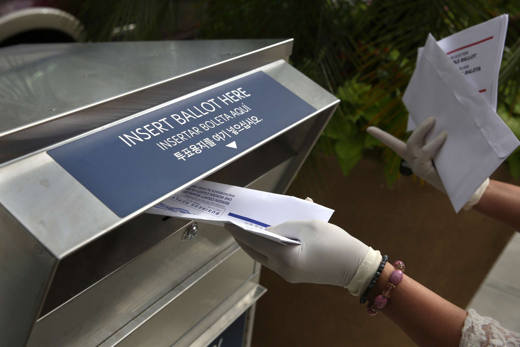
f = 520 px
how far is the mail-in ballot envelope near 240,208 from the purple beaded bracelet near 388,289 in real life
No need to be exact. Don't use digits.
two hundred twelve millimetres
how far is the dark beaded bracelet near 374,280 from the white latex glove near 313,254 in real life
No need to be exact. Don't use digits.
eighty-eight millimetres
how far is the spot at 481,39 from the spot at 23,294 in real life
No need to be exact. Don't use digits.
five hundred sixty-three millimetres
how far is the spot at 349,276 from the spot at 117,255 in real life
No need to be exact. Don't use digits.
two hundred forty-nine millimetres
Depth estimate for the white latex glove near 313,254, please. No need to be exact. Don't use digits.
five hundred forty-four millimetres
What is the distance between the camera and the dark beaded bracelet near 374,280? No need to be exact. Don't use digits.
five hundred eighty-one millimetres
Estimate the distance from the camera to the mail-in ballot envelope near 240,208. No need to be exact. Don't use digits.
four hundred ninety-five millimetres
